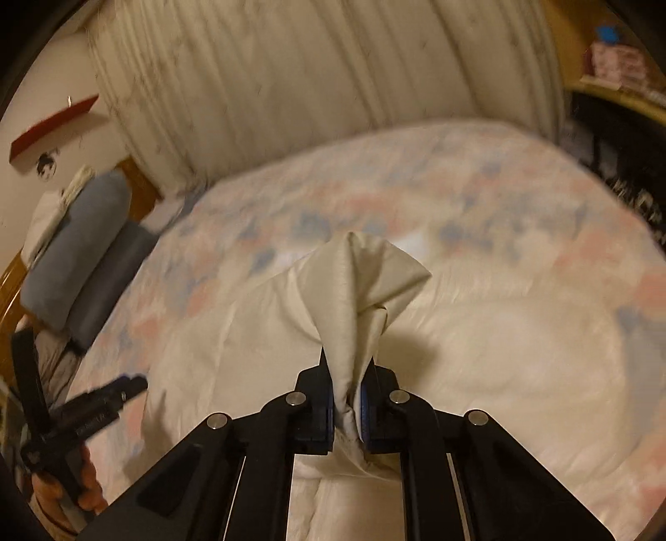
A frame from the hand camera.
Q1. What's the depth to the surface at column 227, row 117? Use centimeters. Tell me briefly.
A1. I'd say 111.5 cm.

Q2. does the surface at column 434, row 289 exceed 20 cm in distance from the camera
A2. Yes

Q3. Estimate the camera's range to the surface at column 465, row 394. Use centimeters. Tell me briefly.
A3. About 17.1 cm from the camera.

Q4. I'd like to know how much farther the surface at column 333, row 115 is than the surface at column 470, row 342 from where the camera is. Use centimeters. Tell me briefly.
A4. 86.7 cm more distance.

